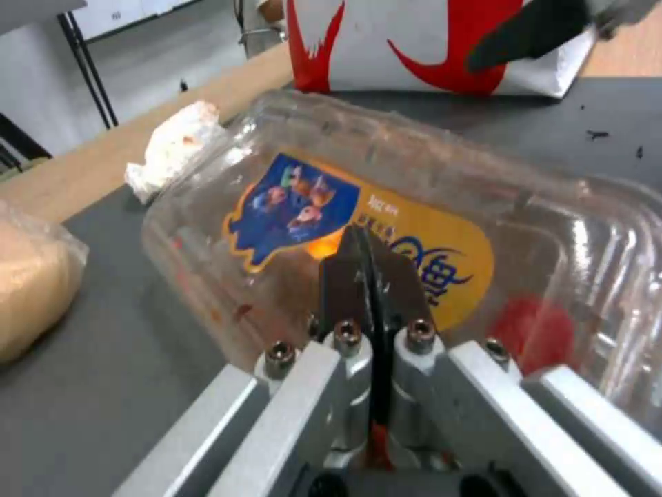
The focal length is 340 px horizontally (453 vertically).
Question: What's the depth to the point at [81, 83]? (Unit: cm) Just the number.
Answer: 226.5

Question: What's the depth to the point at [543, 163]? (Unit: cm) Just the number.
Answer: 19.8

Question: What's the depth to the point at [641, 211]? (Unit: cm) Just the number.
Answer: 16.2

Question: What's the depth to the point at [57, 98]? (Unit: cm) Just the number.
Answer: 219.2

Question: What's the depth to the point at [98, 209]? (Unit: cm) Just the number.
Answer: 29.4

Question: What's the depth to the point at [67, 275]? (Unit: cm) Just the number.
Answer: 18.1

